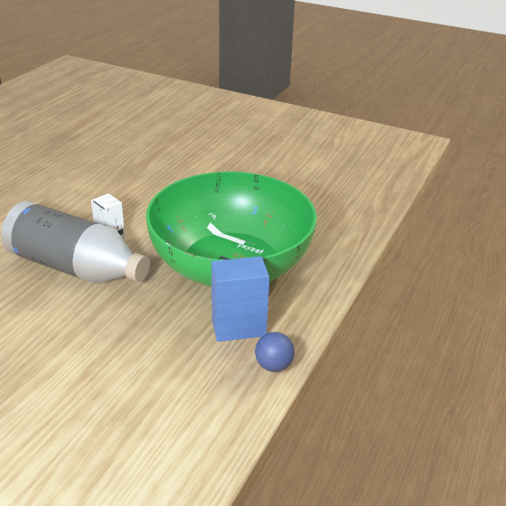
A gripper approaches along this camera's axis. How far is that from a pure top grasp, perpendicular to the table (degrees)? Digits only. 55
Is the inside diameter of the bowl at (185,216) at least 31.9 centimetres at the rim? no
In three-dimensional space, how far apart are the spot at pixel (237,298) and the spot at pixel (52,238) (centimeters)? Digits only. 23.3
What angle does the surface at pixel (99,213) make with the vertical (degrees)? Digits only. 1
